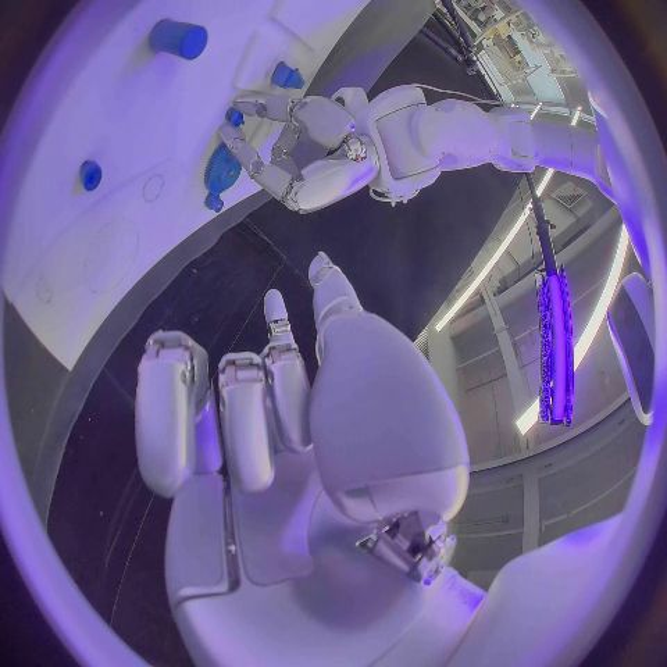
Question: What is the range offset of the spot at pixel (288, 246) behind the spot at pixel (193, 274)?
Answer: 0.302 m

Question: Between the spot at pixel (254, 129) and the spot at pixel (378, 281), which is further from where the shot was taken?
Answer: the spot at pixel (378, 281)

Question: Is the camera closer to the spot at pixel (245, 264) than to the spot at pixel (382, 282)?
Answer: yes

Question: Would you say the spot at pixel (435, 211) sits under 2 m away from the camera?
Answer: yes

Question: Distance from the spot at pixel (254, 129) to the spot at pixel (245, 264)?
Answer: 0.620 m

